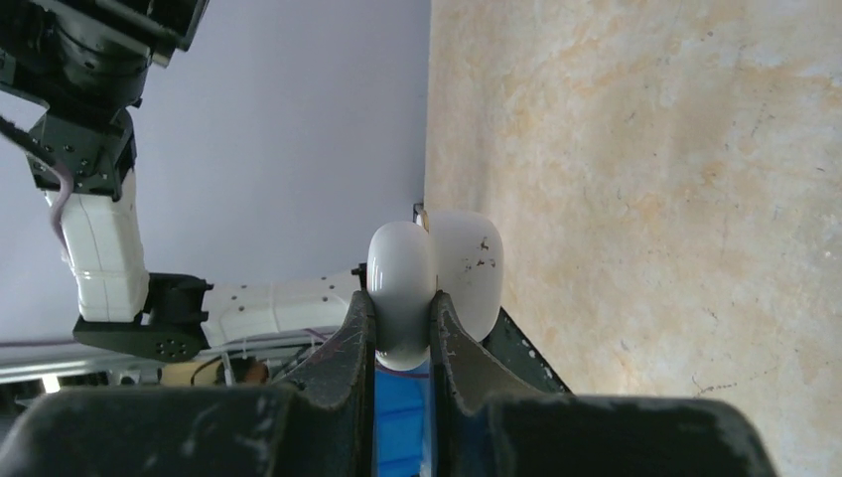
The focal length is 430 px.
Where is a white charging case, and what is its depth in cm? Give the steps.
Pixel: (401, 284)
Opposite edges: (370, 297), (434, 294)
Size in pixels = √((434 − 370)² + (297 − 294)²) = 64 px
Actual size ≈ 2.0 cm
Depth = focal length × actual size / size in pixels = 430 × 2.0 / 64 = 13.4 cm
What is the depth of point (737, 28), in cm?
20.8
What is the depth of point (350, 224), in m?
0.867
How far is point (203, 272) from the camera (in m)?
0.832
